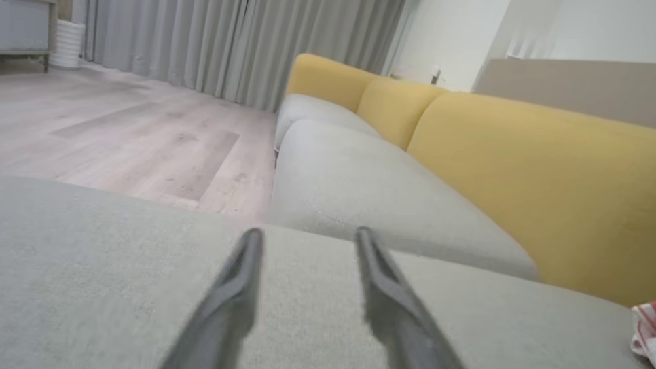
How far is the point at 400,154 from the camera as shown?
1341 mm

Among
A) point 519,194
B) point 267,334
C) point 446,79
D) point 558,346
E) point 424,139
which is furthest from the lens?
point 446,79

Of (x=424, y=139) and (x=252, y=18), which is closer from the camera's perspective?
(x=424, y=139)

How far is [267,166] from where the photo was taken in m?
1.857

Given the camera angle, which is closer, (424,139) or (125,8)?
(424,139)

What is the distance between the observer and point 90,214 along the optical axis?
1.049 feet

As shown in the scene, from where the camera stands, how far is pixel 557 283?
0.733 m

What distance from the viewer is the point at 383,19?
139.59 inches

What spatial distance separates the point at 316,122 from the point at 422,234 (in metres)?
0.928

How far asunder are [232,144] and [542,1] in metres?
1.835

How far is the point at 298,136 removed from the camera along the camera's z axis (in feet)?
4.084

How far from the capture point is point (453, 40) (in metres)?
2.248

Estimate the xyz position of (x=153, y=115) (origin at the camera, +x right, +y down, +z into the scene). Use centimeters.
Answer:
(-113.2, -44.8, 212.2)

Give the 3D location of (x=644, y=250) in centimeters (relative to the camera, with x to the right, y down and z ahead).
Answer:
(62.6, 13.0, 65.7)

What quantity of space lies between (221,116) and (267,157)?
944 mm

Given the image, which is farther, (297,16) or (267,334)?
(297,16)

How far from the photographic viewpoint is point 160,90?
294.4 centimetres

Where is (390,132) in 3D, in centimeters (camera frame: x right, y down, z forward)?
(35.3, -29.1, 193.8)

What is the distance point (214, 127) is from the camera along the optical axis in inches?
90.51

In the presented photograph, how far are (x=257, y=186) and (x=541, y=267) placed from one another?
1139mm

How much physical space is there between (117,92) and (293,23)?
1.835m

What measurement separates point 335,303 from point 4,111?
192.1cm

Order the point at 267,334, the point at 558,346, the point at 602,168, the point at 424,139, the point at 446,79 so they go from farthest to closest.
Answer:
the point at 446,79 → the point at 424,139 → the point at 602,168 → the point at 558,346 → the point at 267,334
